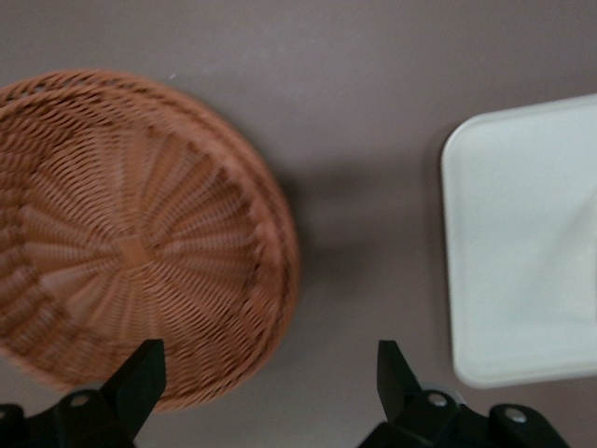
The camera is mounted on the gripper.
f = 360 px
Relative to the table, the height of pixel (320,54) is 0.0 cm.
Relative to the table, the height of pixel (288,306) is 5.2 cm.
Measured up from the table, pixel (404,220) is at 0.0 cm.
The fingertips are 17.7 cm off the table.
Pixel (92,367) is 3.2 cm above the table.
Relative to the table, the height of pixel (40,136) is 2.5 cm.
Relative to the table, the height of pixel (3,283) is 3.1 cm.
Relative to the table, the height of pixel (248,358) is 5.1 cm.
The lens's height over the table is 31.7 cm.
